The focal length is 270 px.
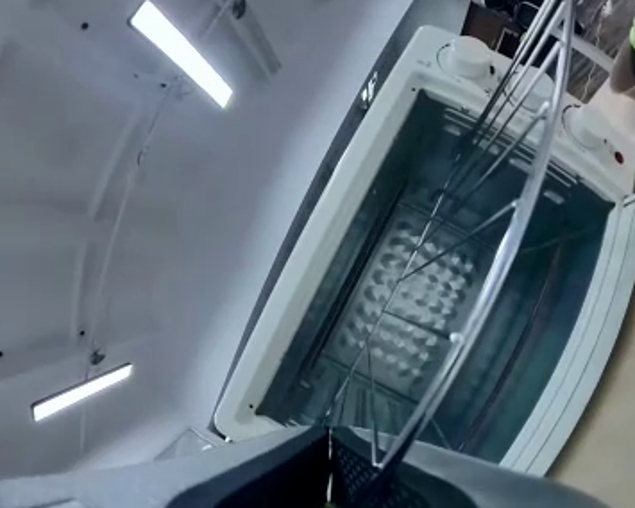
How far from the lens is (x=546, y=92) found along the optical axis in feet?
0.609

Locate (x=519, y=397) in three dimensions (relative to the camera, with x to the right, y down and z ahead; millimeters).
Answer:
(187, 128, 189)

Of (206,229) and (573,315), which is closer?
(573,315)

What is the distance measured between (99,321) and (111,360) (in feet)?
2.218

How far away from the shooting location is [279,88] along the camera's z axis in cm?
355.2

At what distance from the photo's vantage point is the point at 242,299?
11.674ft

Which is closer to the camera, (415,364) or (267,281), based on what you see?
(415,364)

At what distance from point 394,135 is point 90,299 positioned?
3815 mm

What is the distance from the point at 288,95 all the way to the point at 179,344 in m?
3.847

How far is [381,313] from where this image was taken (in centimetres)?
42.7

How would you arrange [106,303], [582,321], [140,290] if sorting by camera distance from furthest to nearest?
[140,290]
[106,303]
[582,321]

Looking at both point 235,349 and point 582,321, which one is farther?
point 235,349

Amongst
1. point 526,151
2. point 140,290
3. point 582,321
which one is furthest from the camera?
point 140,290

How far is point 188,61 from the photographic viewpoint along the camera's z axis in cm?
183.8

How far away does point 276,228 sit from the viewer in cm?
351.6

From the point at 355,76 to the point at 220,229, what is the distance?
2748mm

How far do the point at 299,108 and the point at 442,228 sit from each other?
3.673m

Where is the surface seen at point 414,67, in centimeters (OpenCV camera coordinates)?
(8.1, -16.8, 21.3)

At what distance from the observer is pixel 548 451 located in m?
0.124

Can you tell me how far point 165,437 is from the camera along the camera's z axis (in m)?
3.153

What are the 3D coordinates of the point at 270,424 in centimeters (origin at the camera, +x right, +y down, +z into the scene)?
(-3.9, 13.6, 19.0)

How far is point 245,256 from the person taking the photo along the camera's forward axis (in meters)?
3.564

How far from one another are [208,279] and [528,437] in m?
3.866
